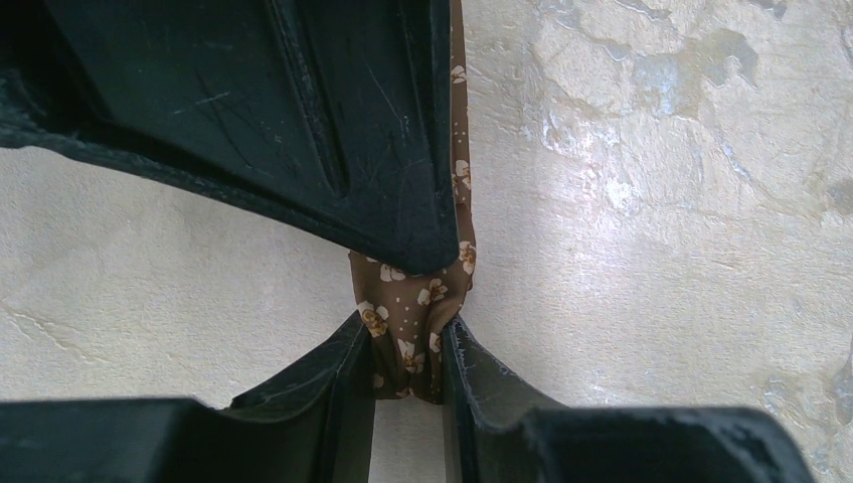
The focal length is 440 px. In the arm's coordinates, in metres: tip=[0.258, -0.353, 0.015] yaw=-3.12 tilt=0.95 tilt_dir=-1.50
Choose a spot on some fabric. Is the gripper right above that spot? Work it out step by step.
Fabric: pixel (409, 304)
Going straight down, the gripper lands at: (410, 314)
Offset right in the image: about 0.003 m
Offset up in the image: about 0.004 m
Image right, in the arm's axes = (cos(yaw), sin(yaw)) = (cos(-3.12), sin(-3.12)) = (-1.000, -0.022)
Image up, in the arm's axes = (-sin(yaw), cos(yaw)) = (0.022, -1.000)
Move = offset right * image right + offset up * image up = 0.003 * (-1.000, -0.022) + 0.004 * (0.022, -1.000) = (-0.003, -0.004) m
Target = tip + move = (0.258, -0.353) + (-0.003, -0.004) = (0.255, -0.357) m
Length of the move = sqrt((-0.003)^2 + (-0.004)^2) = 0.005 m
Lined up (within 0.02 m)? 0.005 < 0.02, so yes
